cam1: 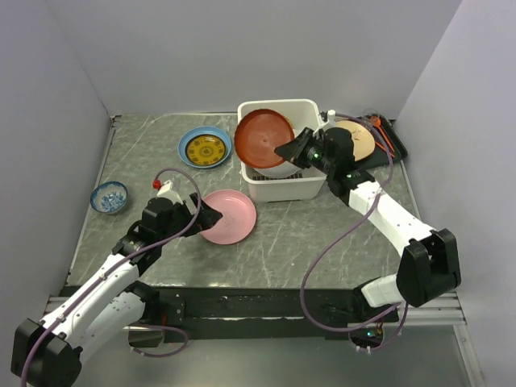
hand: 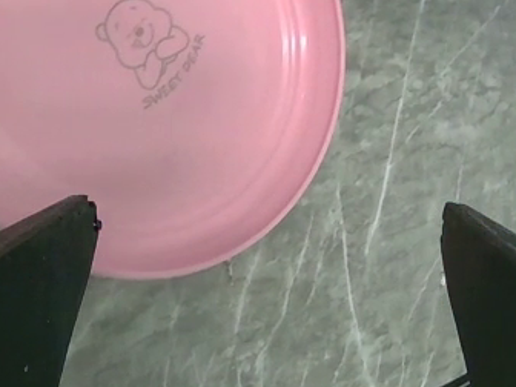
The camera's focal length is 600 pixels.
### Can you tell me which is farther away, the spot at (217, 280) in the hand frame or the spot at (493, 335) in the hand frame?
The spot at (217, 280) in the hand frame is the farther one.

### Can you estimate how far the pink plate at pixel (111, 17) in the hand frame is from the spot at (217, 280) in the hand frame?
Around 132 mm.

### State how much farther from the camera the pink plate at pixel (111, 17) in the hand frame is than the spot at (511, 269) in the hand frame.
Something like 156 mm.

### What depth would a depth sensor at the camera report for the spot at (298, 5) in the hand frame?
300 mm or so.

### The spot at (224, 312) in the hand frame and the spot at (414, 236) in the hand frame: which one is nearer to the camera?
It's the spot at (224, 312) in the hand frame.

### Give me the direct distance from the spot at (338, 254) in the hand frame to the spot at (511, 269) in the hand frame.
Roughly 249 mm.

